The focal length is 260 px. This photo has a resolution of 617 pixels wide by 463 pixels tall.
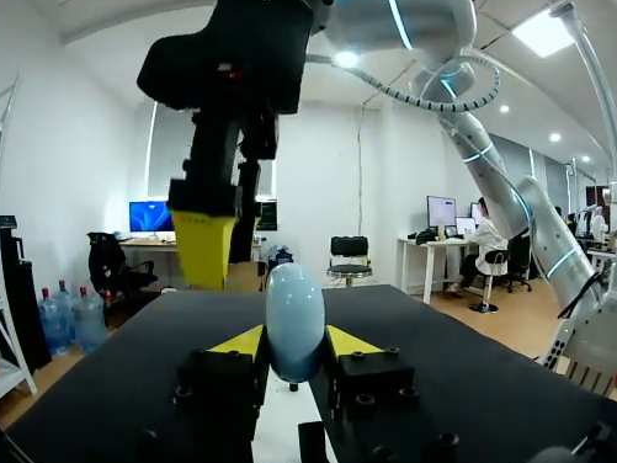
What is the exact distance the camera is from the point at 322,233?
2922 millimetres

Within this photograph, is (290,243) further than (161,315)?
Yes

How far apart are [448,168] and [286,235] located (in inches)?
93.32

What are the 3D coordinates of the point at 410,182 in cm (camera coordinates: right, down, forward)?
(122.3, -57.6, 289.6)

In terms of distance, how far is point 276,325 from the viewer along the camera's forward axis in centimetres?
9.8

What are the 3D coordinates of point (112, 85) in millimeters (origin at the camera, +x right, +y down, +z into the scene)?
(-2104, -1602, 1880)

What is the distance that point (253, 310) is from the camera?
1.836ft

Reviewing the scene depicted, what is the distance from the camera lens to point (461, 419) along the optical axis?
18.5 centimetres

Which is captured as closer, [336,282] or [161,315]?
[161,315]

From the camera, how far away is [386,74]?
7.359 ft

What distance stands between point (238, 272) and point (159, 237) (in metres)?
1.563

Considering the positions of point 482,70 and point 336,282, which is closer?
point 482,70

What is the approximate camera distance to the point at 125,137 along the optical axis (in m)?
2.395

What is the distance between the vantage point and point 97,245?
1.582 metres

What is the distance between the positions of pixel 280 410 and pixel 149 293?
2.803 m

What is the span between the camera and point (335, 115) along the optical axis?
2.960m

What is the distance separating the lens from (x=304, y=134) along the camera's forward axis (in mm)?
2895

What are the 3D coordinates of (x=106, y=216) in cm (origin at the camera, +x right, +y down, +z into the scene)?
(-216.2, -16.5, 217.0)

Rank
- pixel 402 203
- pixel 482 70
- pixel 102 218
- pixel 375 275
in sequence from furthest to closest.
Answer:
pixel 375 275 → pixel 402 203 → pixel 102 218 → pixel 482 70

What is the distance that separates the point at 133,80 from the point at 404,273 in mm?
3729

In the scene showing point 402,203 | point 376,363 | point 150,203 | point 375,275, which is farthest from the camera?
point 375,275

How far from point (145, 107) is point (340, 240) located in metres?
2.904

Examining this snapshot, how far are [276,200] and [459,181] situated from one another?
8.285 ft
